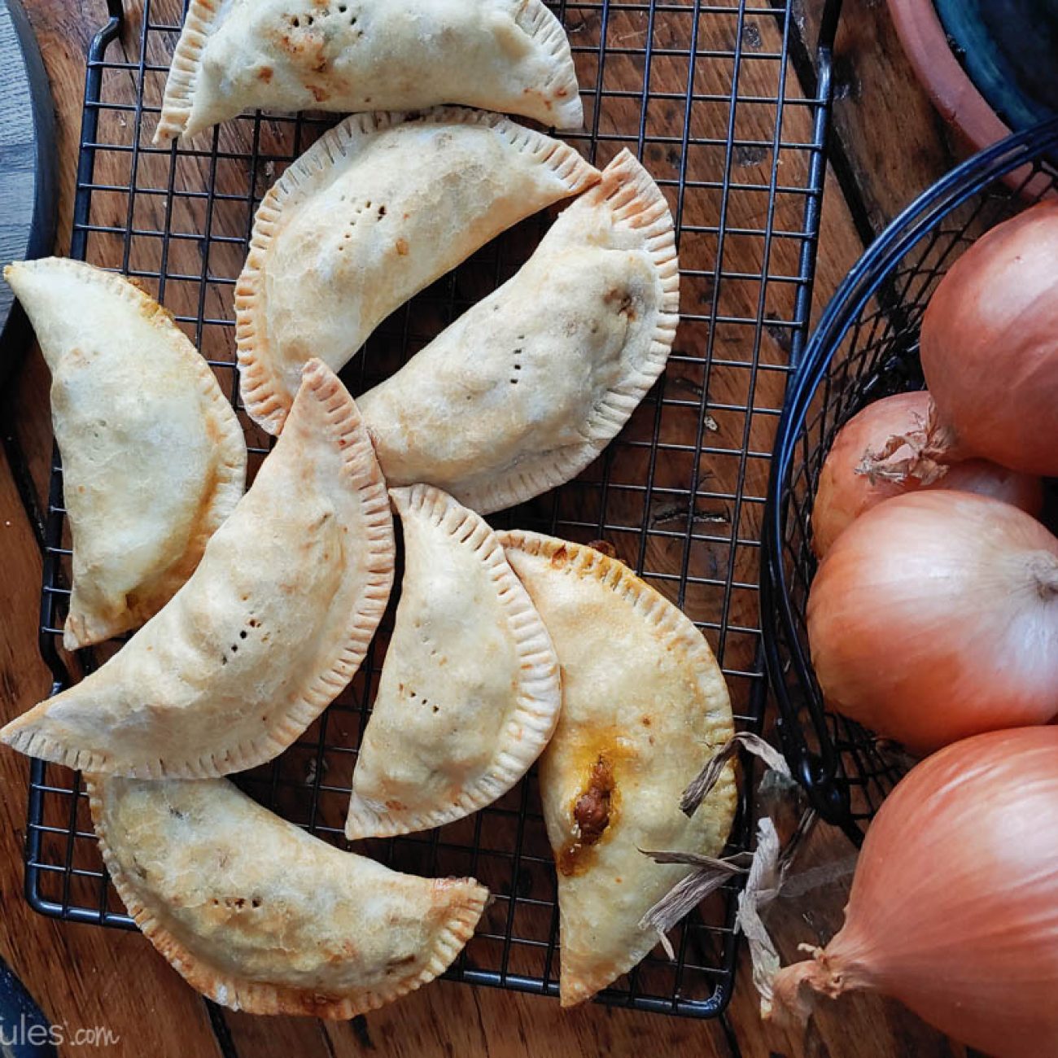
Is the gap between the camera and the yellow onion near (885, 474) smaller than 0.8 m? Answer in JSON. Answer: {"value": true}
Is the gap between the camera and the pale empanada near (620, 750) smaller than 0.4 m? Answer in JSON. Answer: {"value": false}
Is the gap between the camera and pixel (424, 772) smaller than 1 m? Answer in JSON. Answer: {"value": true}
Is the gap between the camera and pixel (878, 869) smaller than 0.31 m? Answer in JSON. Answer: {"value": false}
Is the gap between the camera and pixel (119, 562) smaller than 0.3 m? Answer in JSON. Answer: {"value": false}
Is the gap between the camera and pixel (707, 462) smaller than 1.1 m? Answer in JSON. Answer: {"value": true}
